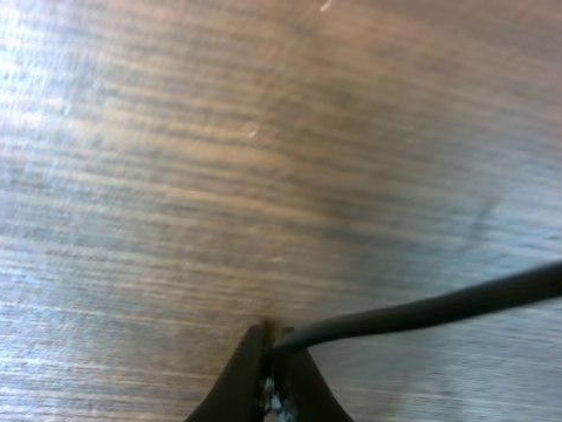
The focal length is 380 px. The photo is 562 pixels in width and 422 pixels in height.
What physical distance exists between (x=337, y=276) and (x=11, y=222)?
80mm

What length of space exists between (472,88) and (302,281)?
0.07 metres

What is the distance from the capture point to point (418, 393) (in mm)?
112

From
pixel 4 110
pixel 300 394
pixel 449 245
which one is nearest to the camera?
pixel 300 394

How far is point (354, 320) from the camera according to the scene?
0.342ft

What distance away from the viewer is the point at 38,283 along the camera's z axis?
9.0 centimetres

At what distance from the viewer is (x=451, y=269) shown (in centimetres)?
10.5

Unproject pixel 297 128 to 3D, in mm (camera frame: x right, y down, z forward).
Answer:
(4, -20, 91)

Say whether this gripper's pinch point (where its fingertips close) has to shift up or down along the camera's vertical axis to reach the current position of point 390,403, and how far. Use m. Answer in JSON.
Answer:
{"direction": "down", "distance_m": 0.023}

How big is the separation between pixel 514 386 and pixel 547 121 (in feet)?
0.26

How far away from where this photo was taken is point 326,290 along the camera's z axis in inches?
3.98

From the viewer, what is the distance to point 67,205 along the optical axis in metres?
0.09

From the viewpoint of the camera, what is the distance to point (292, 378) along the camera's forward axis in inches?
2.64

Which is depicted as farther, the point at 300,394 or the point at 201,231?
the point at 201,231

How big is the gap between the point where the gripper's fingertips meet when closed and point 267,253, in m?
0.02

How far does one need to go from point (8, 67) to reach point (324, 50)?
7.0cm

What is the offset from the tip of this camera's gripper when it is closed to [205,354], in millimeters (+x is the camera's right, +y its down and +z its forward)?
(-18, 4, 5)

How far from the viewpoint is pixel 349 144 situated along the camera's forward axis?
0.310 ft

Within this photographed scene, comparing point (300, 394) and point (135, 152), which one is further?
point (135, 152)

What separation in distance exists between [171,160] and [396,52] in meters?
0.06

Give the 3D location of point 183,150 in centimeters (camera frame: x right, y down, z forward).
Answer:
(-2.3, -1.4, 8.9)

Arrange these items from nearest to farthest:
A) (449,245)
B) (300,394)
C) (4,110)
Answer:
(300,394) < (4,110) < (449,245)

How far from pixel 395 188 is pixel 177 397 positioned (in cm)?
8.0

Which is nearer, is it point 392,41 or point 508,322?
point 392,41

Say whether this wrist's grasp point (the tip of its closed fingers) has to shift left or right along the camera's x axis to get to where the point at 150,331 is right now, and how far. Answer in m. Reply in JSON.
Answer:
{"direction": "left", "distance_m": 0.031}

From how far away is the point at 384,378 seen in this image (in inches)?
4.31

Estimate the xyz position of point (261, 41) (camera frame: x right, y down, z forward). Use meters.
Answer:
(-0.004, -0.039, 0.087)
